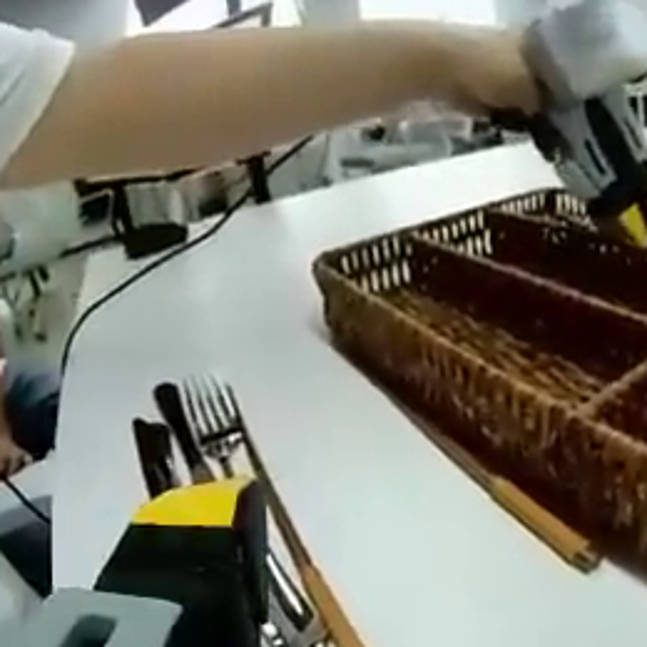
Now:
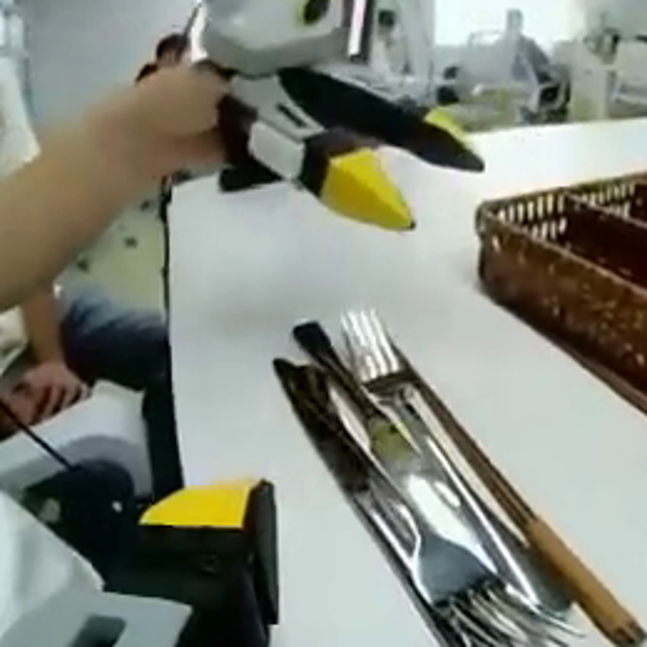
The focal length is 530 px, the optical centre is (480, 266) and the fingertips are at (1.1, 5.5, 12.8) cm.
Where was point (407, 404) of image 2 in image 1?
[231, 458]
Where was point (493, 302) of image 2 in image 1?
[335, 350]
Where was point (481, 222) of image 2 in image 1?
[317, 273]
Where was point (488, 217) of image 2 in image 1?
[322, 268]
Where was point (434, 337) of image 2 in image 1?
[271, 389]
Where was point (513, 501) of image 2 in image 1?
[297, 549]
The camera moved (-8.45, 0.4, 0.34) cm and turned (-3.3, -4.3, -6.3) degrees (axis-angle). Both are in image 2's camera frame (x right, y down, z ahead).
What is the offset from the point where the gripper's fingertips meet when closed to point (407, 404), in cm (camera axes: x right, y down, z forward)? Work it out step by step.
In image 1: (231, 458)
Lens distortion: too large to triangulate
Estimated depth ~ 25.1 cm
Right of the camera ~ -3.5 cm
Down from the camera ~ 6.7 cm
Offset = (right, down, depth) - fingertips = (-3.5, 6.7, 25.1) - (1.1, 5.5, 12.8) = (-4.6, 1.2, 12.3) cm
Would the fingertips close on that exact spot? no
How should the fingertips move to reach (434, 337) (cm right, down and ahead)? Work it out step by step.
In image 1: (271, 389)
Lens distortion: too large to triangulate
Estimated depth ~ 31.2 cm
Right of the camera = (x - centre x) * depth / focal length = (434 - 480) * 31.2 / 530 = -2.7 cm
Down from the camera = (y - centre y) * depth / focal length = (337 - 266) * 31.2 / 530 = 4.2 cm
Offset = (right, down, depth) - fingertips = (-2.7, 4.2, 31.2) - (1.1, 5.5, 12.8) = (-3.8, -1.3, 18.4) cm
Would the fingertips close on that exact spot? no
